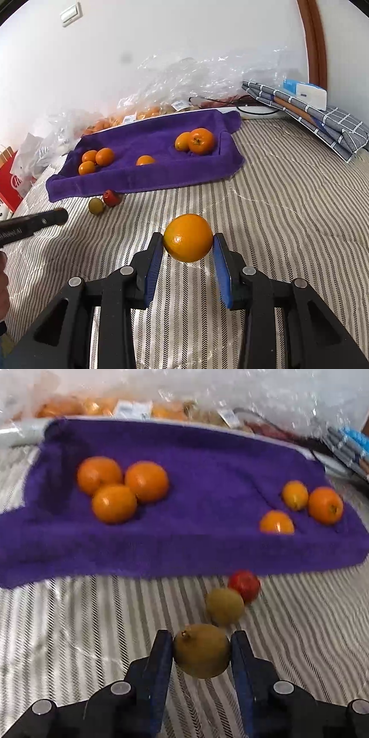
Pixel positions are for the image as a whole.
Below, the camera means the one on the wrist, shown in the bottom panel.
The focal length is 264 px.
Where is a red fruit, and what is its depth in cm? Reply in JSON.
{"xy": [245, 585], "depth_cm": 18.5}
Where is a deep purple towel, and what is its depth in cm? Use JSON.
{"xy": [187, 540], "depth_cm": 17.6}
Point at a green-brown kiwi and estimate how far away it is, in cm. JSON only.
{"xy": [225, 605], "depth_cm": 16.9}
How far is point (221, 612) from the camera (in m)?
0.169
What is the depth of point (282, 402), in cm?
42.0
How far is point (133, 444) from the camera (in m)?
0.292
